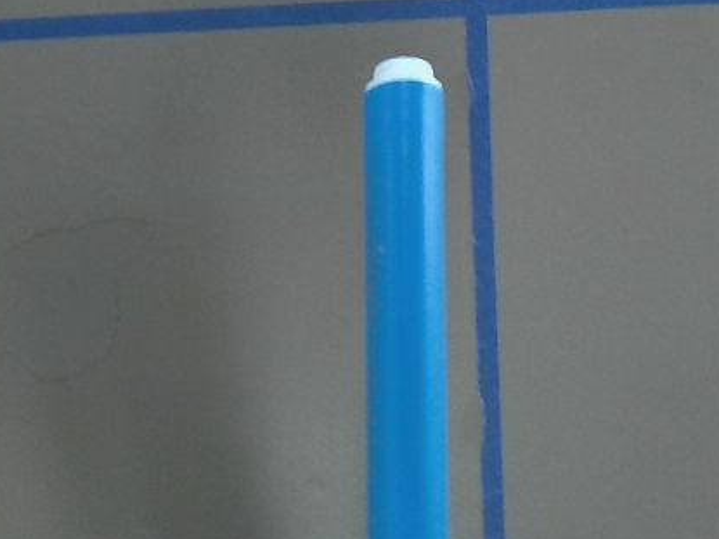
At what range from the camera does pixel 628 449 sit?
0.366 metres

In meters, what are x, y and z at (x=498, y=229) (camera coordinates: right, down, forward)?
(0.062, -0.018, 0.360)

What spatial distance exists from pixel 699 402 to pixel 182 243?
24.4 cm

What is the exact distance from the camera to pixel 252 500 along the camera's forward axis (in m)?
0.361

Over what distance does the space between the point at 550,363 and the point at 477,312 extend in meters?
0.040

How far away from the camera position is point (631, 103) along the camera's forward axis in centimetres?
36.0

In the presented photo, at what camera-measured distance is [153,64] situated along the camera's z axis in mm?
352

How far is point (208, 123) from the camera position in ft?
1.163

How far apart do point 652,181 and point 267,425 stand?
20.4 cm

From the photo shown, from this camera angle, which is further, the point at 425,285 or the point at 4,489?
the point at 4,489

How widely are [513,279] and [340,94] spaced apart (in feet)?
0.373

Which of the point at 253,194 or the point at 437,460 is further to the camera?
the point at 253,194

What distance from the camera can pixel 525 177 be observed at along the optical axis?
1.179 feet

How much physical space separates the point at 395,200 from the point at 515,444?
25.0 centimetres

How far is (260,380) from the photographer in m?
0.359

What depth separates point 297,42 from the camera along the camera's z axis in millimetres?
354

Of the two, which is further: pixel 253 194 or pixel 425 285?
pixel 253 194

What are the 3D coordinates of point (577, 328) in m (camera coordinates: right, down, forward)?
(0.098, 0.026, 0.363)

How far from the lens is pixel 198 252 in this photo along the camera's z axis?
14.03 inches

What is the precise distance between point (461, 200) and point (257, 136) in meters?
0.096

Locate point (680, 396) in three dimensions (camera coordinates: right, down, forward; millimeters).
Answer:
(145, 57, 365)
